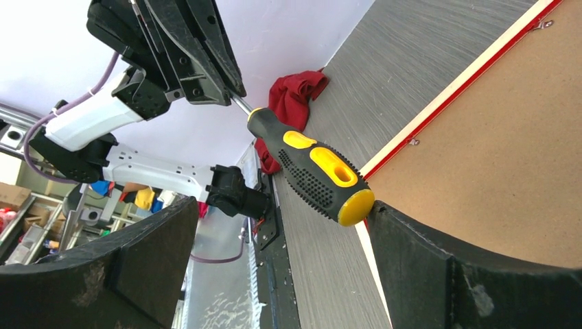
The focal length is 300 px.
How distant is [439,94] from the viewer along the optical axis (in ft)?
1.31

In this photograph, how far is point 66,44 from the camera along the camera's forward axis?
2.227 ft

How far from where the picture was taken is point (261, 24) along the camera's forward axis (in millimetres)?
725

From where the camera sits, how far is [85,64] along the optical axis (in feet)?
2.33

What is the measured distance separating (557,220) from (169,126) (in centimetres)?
86.2

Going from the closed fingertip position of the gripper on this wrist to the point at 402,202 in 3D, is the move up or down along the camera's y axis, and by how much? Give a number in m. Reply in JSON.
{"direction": "down", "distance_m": 0.025}

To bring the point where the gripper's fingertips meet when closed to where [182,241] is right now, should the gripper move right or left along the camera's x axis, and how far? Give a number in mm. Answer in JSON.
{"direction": "left", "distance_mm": 42}

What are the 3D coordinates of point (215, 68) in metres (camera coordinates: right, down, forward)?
(-0.057, -0.079, 0.234)

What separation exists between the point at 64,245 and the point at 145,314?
0.94 m

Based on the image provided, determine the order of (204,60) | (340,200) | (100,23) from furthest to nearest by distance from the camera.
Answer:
(100,23), (204,60), (340,200)

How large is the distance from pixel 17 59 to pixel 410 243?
0.93 m

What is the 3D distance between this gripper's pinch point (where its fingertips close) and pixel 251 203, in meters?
0.51

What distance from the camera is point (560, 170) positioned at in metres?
0.25

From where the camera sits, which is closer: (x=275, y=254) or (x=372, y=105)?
(x=372, y=105)

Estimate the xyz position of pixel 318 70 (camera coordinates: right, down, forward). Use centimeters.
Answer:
(8.4, -26.9, 81.5)

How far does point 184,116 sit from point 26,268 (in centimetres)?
85.3

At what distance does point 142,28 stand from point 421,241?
0.953ft

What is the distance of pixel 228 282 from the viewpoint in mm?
702

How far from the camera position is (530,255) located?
24.3cm

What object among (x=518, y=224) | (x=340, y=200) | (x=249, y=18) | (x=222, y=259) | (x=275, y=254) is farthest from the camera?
(x=222, y=259)

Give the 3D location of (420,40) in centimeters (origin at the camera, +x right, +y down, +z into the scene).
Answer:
(21.3, -20.5, 47.3)

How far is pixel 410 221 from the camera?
0.353 feet

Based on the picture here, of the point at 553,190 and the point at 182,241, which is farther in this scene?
the point at 553,190

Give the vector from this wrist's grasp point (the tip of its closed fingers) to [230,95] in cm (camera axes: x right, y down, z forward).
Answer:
(-4.2, -7.5, 8.4)

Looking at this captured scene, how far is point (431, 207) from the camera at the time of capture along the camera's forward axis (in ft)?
1.10

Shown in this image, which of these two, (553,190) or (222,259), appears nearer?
(553,190)

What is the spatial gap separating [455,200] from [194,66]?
0.973 ft
